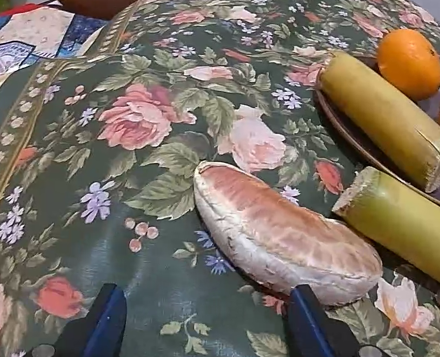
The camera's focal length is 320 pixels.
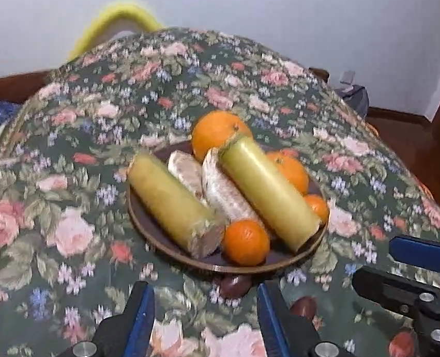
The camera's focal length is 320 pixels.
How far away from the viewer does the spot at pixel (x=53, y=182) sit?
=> 275 mm.
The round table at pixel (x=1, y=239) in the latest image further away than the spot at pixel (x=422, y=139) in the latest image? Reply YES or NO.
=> NO.
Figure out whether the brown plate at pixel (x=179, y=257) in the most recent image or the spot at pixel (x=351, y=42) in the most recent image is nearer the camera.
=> The brown plate at pixel (x=179, y=257) in the most recent image.
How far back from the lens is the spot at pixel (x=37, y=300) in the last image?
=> 189 mm.
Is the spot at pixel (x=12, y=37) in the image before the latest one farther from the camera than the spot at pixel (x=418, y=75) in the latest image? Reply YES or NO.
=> NO.
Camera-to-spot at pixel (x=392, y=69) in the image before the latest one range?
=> 227 mm.
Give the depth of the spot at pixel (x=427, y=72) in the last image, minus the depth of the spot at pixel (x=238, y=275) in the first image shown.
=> 1658 mm.
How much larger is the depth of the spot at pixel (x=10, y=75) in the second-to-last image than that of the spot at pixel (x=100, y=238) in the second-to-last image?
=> 112 mm.
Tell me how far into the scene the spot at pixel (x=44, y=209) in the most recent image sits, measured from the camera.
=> 246 mm.
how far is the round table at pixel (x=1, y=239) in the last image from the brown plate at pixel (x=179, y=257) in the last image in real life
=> 152 mm.
